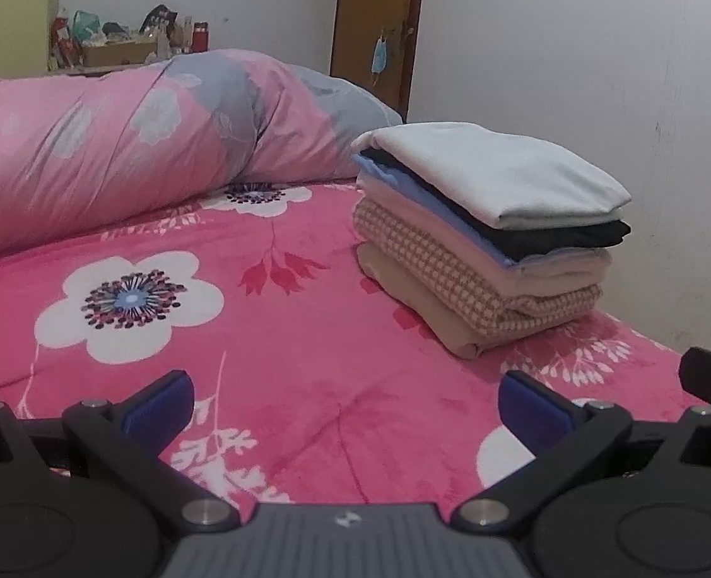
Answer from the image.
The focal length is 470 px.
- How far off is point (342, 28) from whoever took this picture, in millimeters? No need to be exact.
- 2471 millimeters.
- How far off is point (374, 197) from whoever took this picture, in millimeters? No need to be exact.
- 607 millimeters.
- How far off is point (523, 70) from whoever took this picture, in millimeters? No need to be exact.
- 1446 millimeters.
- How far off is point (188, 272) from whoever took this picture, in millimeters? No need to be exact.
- 604 millimeters.
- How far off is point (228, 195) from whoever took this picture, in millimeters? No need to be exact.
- 869 millimeters.
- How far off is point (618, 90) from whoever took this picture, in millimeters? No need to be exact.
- 1137 millimeters.
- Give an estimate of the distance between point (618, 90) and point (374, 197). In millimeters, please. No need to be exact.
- 1030 millimeters.
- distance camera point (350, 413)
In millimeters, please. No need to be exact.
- 411 millimeters.
